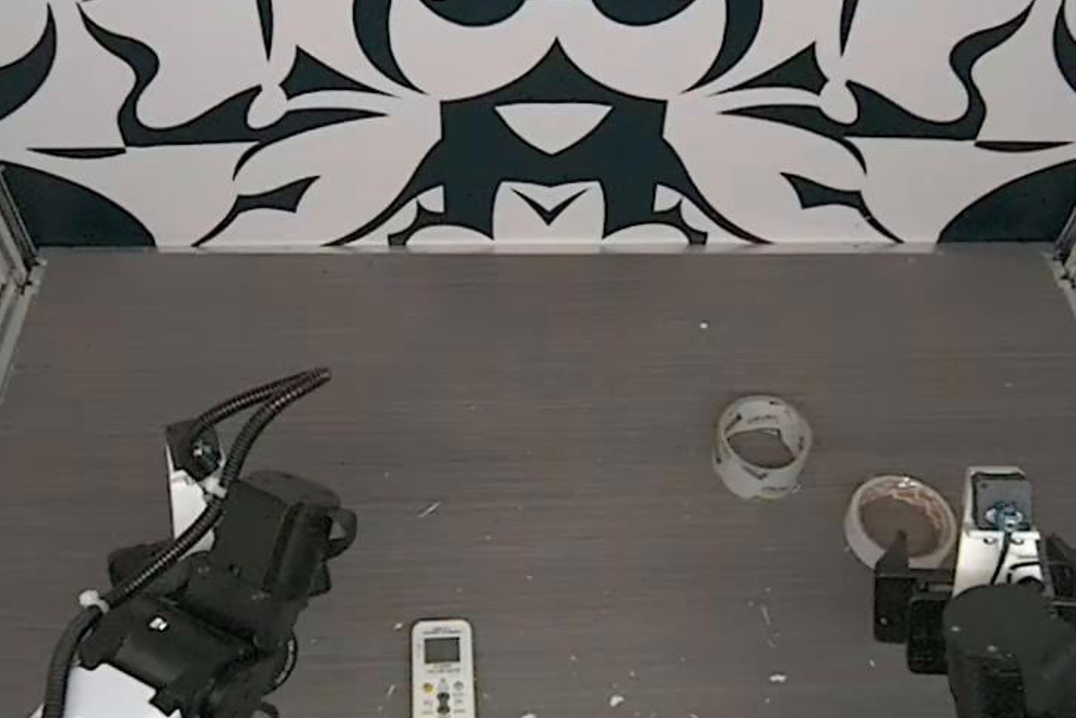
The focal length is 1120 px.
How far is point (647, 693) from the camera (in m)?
0.925
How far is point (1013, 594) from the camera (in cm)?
59.1
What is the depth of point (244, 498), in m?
0.627
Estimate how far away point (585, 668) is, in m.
0.928
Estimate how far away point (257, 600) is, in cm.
62.1
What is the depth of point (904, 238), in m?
1.276
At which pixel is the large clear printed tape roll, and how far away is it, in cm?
(746, 480), 100.8 cm
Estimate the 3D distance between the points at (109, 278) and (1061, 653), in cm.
99.9
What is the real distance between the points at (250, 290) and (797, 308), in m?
0.600
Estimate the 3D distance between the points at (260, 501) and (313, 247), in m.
0.672
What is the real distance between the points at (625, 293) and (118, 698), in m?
0.816
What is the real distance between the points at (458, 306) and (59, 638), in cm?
72.1
